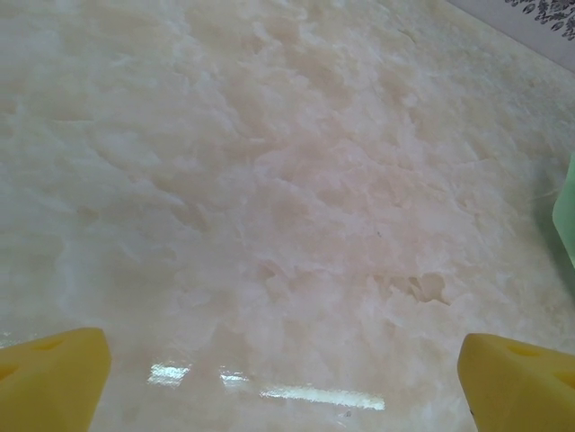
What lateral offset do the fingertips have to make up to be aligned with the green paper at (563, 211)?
298mm right.

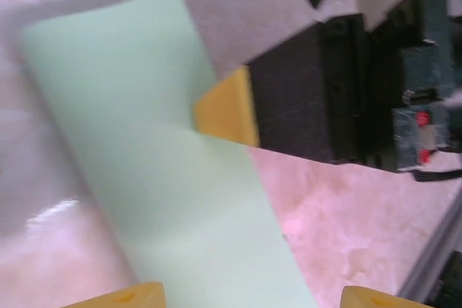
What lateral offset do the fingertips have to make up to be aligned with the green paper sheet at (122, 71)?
69mm left.

